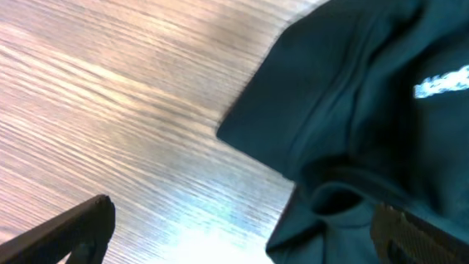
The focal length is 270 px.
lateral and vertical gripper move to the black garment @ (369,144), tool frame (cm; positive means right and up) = (9.0, -3.1)
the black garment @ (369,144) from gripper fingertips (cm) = 13.3
